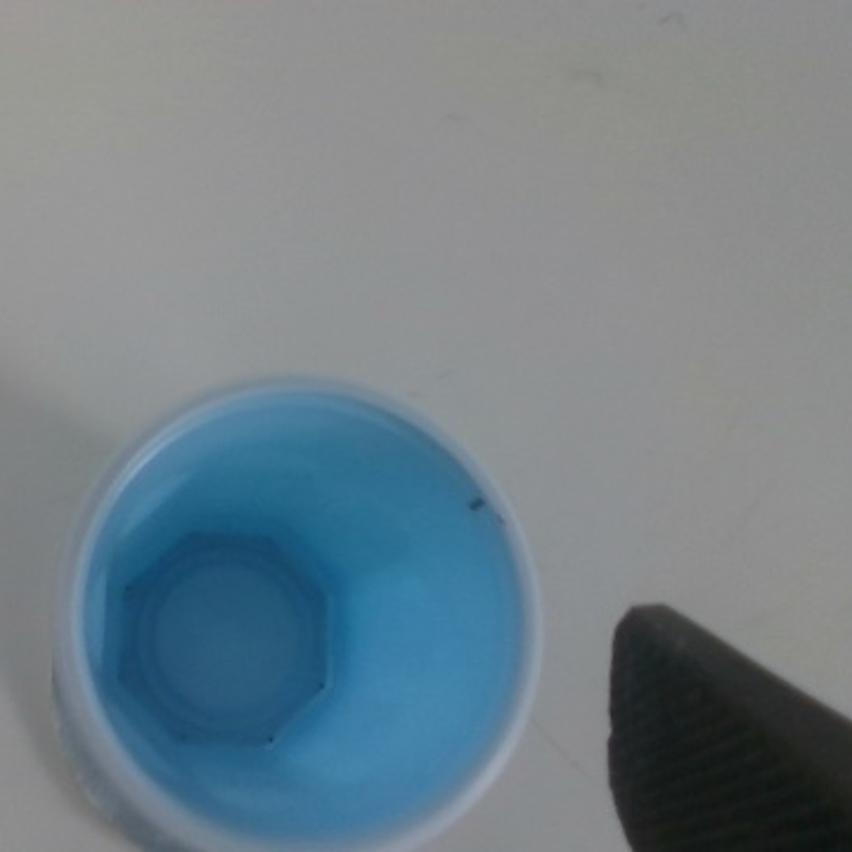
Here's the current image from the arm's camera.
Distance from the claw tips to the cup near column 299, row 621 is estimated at 11.4 cm.
